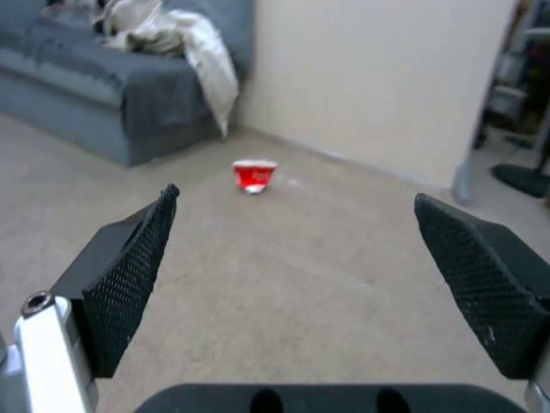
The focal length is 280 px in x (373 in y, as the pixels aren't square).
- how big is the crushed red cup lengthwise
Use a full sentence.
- Lengthwise, the crushed red cup comes in at around 12.7 cm.
